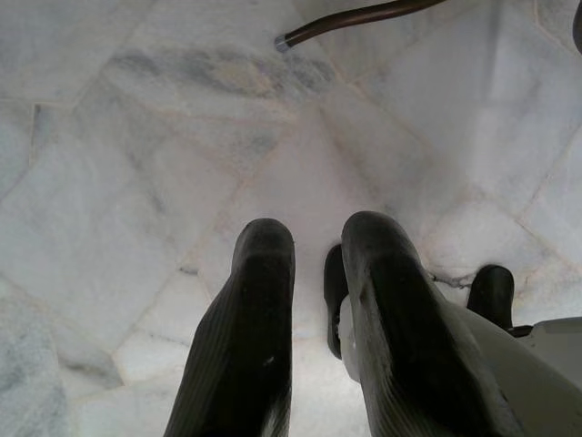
depth from camera for the point at (175, 86)
In centimeters, please. 64.7 cm
Using depth, how far is the point at (175, 86) from the point at (532, 136) (centimeters)? 63.2 cm
Let me know the depth of the point at (288, 168). In centimeters, please. 64.3 cm
Give the depth of the point at (321, 108) relative to the camera. In centimeters, please. 64.2 cm
From this vantage point, how far off is the point at (105, 146) (centimeters)? 65.0 cm
Find the distance between the point at (105, 146) and the point at (288, 168). In centimeters, please. 32.7 cm
What depth does the camera see the point at (479, 35) at (centimeters)? 64.4 cm
